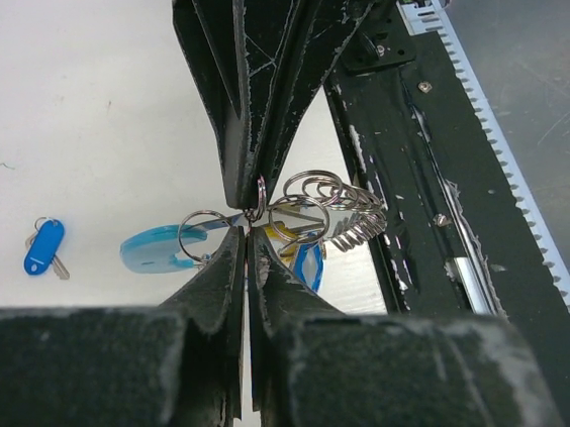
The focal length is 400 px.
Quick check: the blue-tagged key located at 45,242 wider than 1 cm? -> yep
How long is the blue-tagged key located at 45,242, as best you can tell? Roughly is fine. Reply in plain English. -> Measured along its longest side, the blue-tagged key located at 45,242 is about 5 cm.
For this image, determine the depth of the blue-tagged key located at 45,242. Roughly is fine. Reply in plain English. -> The picture puts the blue-tagged key located at 45,242 at a depth of 33 cm.
